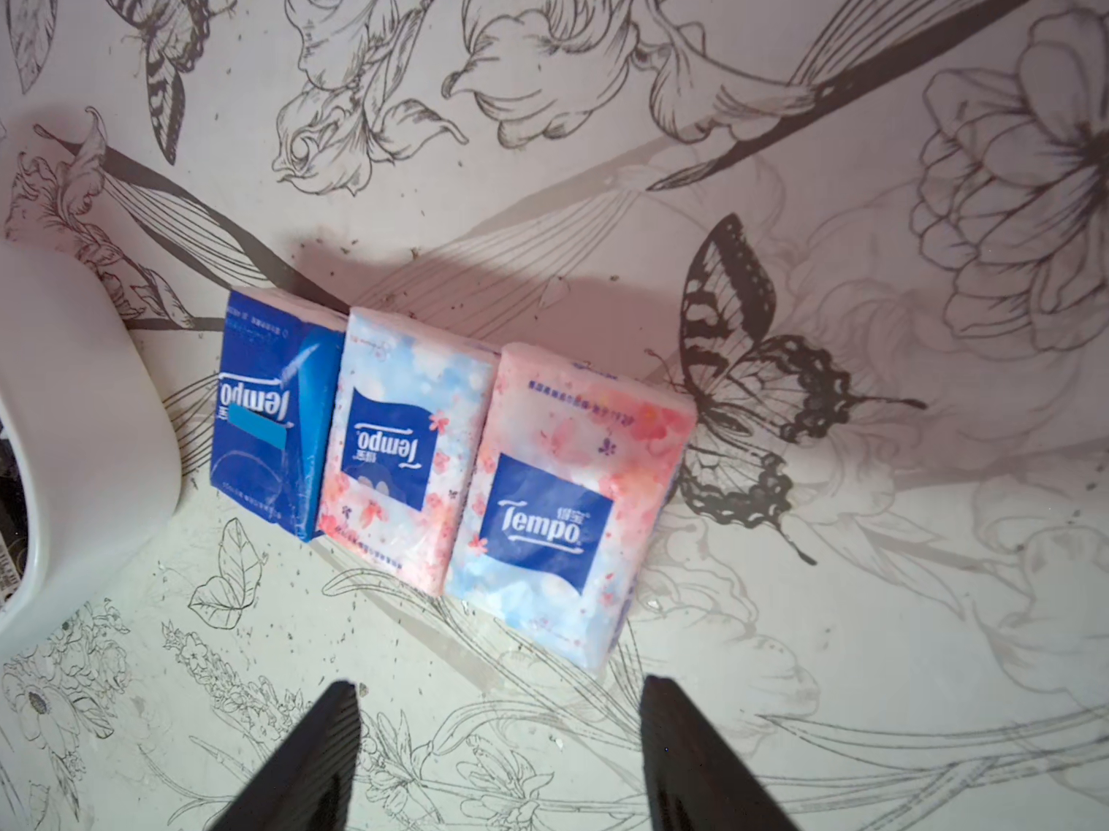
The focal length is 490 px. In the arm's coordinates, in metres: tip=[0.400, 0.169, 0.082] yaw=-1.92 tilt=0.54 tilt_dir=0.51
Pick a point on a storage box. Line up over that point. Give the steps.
Storage box: at (77, 424)
Going straight down, the gripper lands at: (570, 608)
Gap right in the picture ~ -0.195 m
Gap up in the picture ~ 0.040 m
Picture right, in the arm's axes = (cos(yaw), sin(yaw)) = (cos(-1.92), sin(-1.92)) = (-0.342, -0.940)
Picture up, in the arm's axes = (-sin(yaw), cos(yaw)) = (0.940, -0.342)
Move = gap right * picture right + gap up * picture up = -0.195 * (-0.342, -0.940) + 0.040 * (0.940, -0.342) = (0.104, 0.170) m
Goal = tip + move = (0.400, 0.169) + (0.104, 0.170) = (0.504, 0.339) m
Length of the move = sqrt(0.104**2 + 0.170**2) = 0.199 m
Already lined up (within 0.02 m)? 0.199 >= 0.02, so no
